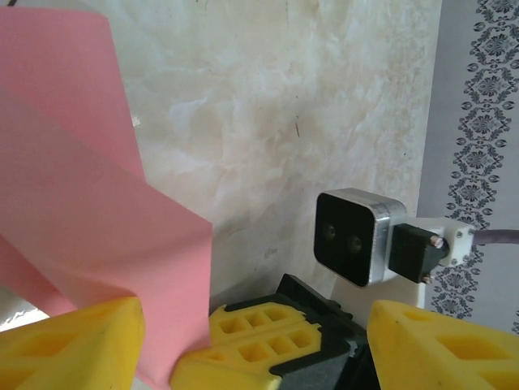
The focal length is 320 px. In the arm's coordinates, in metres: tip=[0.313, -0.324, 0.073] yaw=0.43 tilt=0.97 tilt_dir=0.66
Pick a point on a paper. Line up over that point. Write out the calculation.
Paper: pixel (91, 244)
Going straight down, the gripper lands at: (139, 262)
Error right in the image ≈ -0.029 m
Error up in the image ≈ 0.025 m
Image right, in the arm's axes = (cos(yaw), sin(yaw)) = (cos(0.43), sin(0.43)) = (0.909, 0.417)
Image up, in the arm's axes = (-sin(yaw), cos(yaw)) = (-0.417, 0.909)
Move = error right × image right + error up × image up = -0.029 × (0.909, 0.417) + 0.025 × (-0.417, 0.909) = (-0.037, 0.011) m
Target = tip + move = (0.313, -0.324) + (-0.037, 0.011) = (0.276, -0.313) m
Length of the move = √((-0.037)² + 0.011²) = 0.039 m
Lined up to begin with (within 0.02 m)? 0.039 ≥ 0.02, so no
